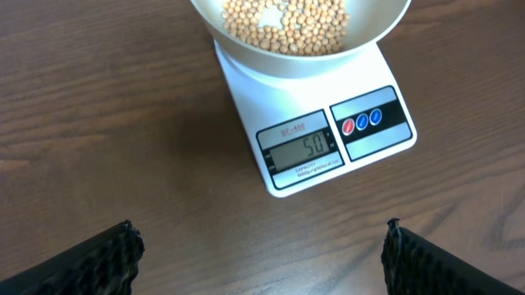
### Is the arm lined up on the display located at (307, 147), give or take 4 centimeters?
No.

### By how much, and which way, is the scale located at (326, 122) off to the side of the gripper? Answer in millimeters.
57 millimeters to the right.

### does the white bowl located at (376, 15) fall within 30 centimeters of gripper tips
Yes.

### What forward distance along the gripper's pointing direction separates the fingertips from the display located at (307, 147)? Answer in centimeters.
About 14.5 centimeters.

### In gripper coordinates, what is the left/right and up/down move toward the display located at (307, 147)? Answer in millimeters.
39 millimeters to the right, then 33 millimeters down.

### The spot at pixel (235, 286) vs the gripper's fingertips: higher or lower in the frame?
Lower.

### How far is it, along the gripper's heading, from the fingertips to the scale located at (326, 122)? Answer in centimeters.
About 15.9 centimeters.

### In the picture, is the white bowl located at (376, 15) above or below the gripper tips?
Above.

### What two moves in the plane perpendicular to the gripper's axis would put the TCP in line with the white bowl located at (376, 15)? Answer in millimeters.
92 millimeters to the right, then 75 millimeters up.

